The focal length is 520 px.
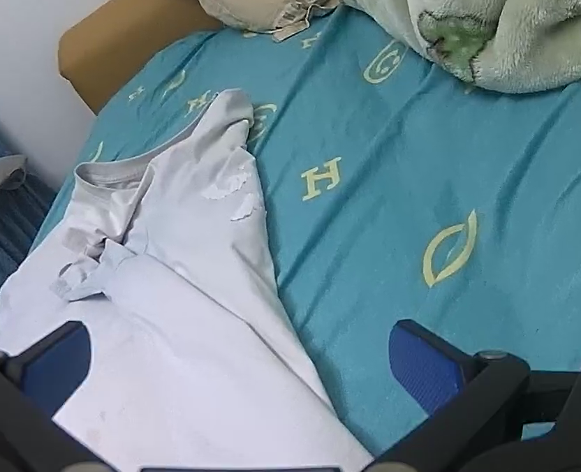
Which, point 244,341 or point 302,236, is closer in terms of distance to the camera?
point 244,341

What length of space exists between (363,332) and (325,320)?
34 millimetres

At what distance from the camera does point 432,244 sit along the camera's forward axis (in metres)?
0.374

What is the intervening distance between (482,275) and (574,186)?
9.6 centimetres

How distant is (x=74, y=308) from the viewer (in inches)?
20.60

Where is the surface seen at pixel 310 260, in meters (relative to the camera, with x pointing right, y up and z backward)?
(0.016, -0.020, -0.414)

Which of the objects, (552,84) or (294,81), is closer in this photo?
(552,84)

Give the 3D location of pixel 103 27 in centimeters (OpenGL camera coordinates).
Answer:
(-43.3, 48.7, -108.6)

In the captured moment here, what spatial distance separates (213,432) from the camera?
322 mm

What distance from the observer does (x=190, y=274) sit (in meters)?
0.437

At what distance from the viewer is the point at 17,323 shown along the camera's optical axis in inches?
22.83

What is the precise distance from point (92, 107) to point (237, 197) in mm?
867

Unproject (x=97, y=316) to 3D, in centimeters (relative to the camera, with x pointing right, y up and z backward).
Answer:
(-18.9, -8.1, -48.2)

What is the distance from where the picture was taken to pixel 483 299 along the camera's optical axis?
1.042ft

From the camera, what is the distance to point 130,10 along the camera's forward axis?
1058mm

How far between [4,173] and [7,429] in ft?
4.411

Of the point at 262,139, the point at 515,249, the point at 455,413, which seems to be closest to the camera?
the point at 455,413

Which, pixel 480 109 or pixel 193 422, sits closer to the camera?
pixel 193 422

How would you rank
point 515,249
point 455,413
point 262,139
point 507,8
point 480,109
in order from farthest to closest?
1. point 262,139
2. point 480,109
3. point 507,8
4. point 515,249
5. point 455,413

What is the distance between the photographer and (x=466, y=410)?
0.249 feet

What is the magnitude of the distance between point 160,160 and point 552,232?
452 millimetres

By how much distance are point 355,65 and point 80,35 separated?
2.604ft

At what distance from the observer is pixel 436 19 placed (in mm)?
424
